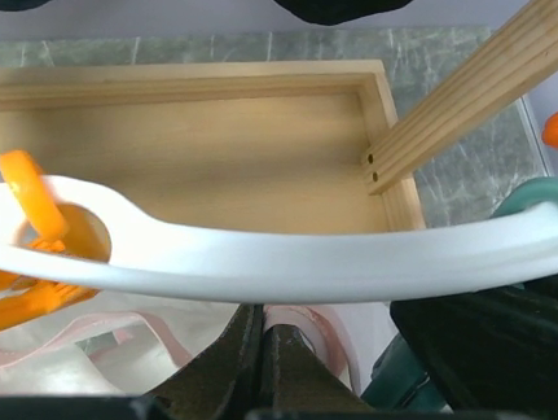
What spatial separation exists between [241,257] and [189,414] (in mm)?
22

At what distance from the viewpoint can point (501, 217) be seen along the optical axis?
0.076 m

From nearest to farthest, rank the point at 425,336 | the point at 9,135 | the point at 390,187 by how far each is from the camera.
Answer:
the point at 425,336 < the point at 9,135 < the point at 390,187

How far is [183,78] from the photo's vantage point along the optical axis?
50.4cm

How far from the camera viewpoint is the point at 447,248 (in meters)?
0.071

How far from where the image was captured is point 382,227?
0.565 metres

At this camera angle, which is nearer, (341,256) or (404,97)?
(341,256)

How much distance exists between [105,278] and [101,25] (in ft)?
1.701

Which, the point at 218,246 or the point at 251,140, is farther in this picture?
the point at 251,140

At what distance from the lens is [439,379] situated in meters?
0.091

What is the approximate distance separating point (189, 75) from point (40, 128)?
0.493 feet

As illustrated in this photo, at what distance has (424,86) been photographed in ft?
2.124

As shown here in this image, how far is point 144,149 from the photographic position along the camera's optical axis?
51.5 centimetres

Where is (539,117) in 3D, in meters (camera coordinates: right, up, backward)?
(0.376, 0.133, -0.730)

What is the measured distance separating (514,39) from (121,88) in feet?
1.137

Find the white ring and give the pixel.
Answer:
(266, 262)

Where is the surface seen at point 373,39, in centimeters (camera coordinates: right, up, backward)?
(11.8, 21.1, -64.5)

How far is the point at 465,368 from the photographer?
0.087m
